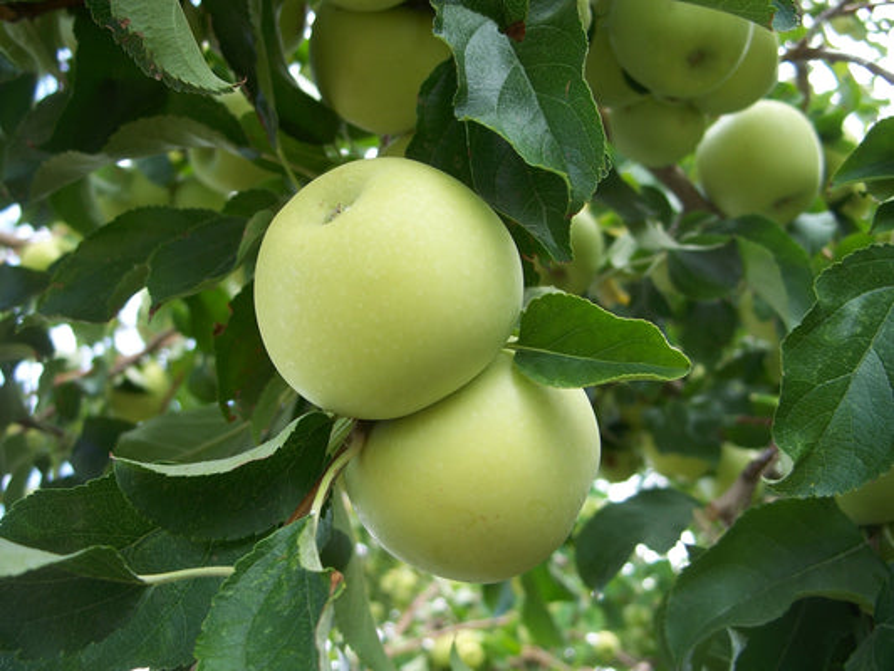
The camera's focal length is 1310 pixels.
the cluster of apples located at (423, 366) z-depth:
34.0 cm
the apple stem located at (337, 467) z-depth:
35.8 cm
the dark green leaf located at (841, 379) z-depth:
37.0 cm
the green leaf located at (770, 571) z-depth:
42.0 cm
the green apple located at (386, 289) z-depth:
33.3 cm
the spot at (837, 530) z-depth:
42.7 cm
